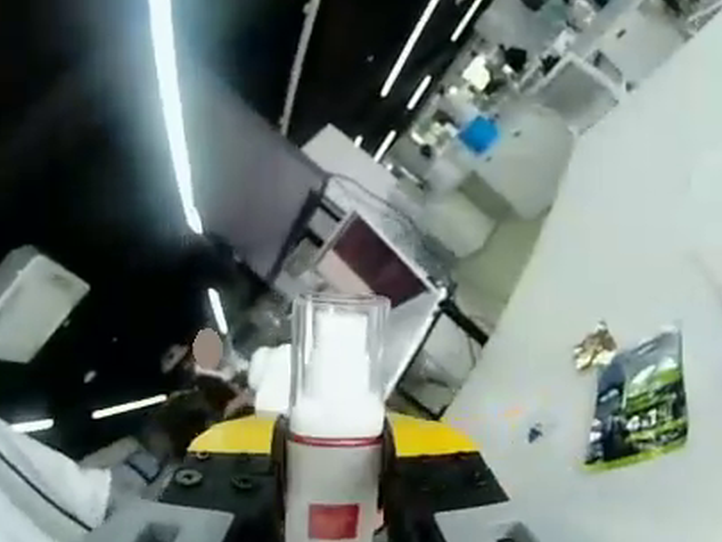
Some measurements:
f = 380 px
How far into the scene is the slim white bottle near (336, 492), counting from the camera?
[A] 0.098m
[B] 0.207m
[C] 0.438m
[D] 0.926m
A
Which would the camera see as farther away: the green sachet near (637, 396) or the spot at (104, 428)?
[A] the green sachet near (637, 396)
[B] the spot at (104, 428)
B
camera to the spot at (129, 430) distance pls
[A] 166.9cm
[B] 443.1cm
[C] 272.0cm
B
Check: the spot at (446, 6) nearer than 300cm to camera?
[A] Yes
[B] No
B
